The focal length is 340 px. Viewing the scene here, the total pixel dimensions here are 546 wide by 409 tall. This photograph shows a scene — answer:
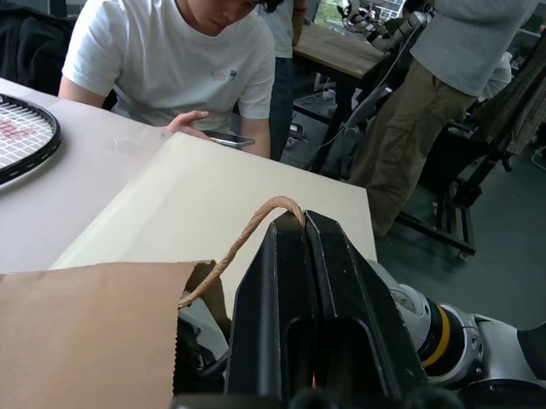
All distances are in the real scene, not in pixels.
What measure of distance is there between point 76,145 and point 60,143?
21 millimetres

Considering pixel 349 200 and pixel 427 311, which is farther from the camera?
pixel 349 200

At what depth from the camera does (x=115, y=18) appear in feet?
2.27

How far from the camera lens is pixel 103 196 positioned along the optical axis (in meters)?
0.45

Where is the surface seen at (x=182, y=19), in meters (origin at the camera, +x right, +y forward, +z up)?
(-0.198, 0.724, 0.408)

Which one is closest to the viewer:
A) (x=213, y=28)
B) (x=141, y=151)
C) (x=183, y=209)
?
(x=183, y=209)

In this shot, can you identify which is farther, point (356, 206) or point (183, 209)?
point (356, 206)

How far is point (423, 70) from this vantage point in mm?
1172

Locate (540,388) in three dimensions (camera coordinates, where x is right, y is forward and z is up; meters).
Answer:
(0.214, 0.264, -0.147)

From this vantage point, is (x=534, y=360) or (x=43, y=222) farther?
(x=43, y=222)

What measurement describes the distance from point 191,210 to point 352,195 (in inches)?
11.63

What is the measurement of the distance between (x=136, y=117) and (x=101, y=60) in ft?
0.56

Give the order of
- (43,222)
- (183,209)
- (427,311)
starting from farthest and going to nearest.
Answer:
(183,209), (43,222), (427,311)

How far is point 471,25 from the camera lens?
3.380 ft

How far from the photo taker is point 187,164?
56.0cm

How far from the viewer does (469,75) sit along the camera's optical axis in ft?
3.59

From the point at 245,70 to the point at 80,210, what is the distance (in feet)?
2.06

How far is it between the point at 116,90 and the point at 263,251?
91.3 centimetres

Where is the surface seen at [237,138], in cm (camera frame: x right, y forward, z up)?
(-7.6, 72.1, 14.4)

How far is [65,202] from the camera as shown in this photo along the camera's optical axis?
0.42m

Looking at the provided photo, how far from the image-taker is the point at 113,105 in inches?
34.79

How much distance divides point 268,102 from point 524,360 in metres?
0.88

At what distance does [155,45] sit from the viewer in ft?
2.44
